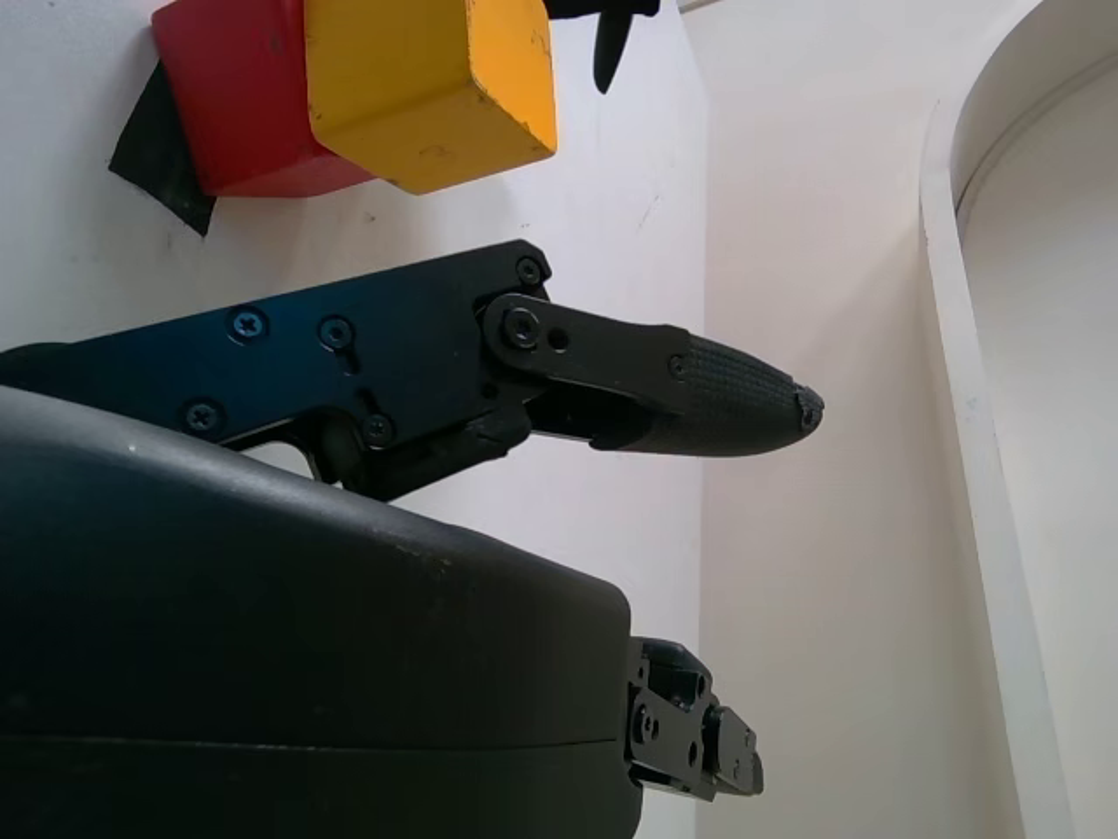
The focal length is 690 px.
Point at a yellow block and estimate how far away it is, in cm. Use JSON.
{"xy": [432, 95], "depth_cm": 15.7}
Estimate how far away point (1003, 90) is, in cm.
66.9
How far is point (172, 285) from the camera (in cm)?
18.6
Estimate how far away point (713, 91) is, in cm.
88.2
